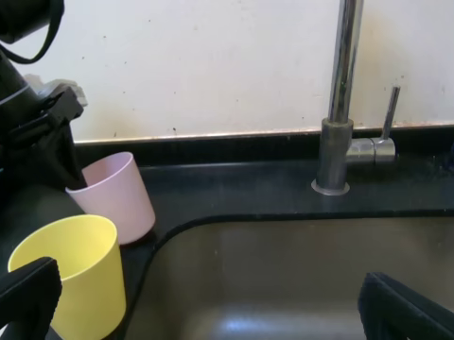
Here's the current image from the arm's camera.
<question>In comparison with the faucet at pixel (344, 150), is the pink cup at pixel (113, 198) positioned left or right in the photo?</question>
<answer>Left</answer>
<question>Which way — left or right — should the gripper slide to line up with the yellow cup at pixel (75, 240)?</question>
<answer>Left</answer>
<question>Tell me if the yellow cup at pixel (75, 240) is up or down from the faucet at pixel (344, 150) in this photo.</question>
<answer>Down</answer>
